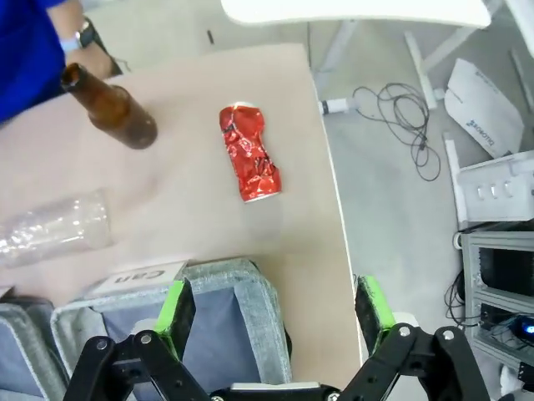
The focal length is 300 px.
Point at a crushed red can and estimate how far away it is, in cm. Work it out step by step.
Location: (242, 121)
Opposite edges: (236, 103), (263, 197)
Span in the image = √((263 − 236)² + (197 − 103)²) = 98 px
True span ≈ 12.2 cm
Depth = focal length × true span ÷ span in the image = 300 × 12.2 ÷ 98 = 37.3 cm
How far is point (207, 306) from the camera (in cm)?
38.2
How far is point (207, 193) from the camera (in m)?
0.398
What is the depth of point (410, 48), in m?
1.323
